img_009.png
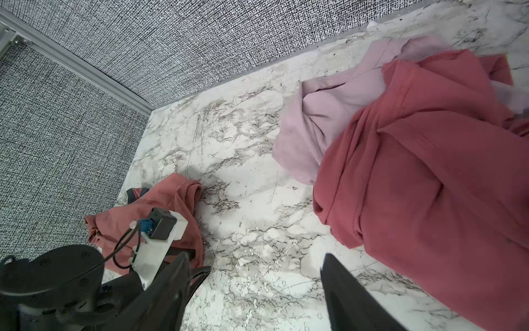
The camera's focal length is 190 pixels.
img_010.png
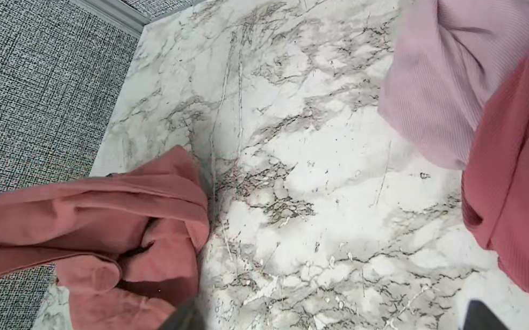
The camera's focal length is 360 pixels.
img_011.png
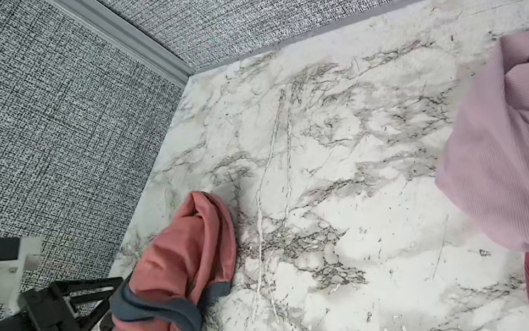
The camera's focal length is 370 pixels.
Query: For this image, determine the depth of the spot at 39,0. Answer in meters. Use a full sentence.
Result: From the viewpoint of this photo, the spot at 39,0 is 0.744 m away.
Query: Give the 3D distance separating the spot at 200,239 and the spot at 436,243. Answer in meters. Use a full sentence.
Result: Taking depth into account, the spot at 200,239 and the spot at 436,243 are 0.293 m apart.
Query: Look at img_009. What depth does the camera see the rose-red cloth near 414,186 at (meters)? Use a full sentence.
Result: The image puts the rose-red cloth near 414,186 at a depth of 0.173 m.
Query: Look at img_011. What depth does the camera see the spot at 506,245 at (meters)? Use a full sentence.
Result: The camera is separated from the spot at 506,245 by 0.233 m.
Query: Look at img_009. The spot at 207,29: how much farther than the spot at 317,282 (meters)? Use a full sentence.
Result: The front-to-back separation from the spot at 317,282 back to the spot at 207,29 is 0.188 m.
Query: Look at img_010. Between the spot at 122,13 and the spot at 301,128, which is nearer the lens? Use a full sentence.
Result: Of the spot at 301,128 and the spot at 122,13, nearest the camera position is the spot at 301,128.
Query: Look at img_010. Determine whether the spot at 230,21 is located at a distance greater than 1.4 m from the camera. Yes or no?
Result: No.
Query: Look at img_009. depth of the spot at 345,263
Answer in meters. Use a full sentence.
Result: Seen from the camera, the spot at 345,263 lies at a depth of 0.229 m.
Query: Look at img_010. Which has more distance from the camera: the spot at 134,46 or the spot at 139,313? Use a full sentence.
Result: As for the spot at 139,313 and the spot at 134,46, the farther away is the spot at 134,46.
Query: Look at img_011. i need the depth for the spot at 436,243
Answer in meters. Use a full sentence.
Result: Seen from the camera, the spot at 436,243 lies at a depth of 0.299 m.
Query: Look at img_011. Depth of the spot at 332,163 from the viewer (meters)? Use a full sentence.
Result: The spot at 332,163 sits 0.431 m from the camera.
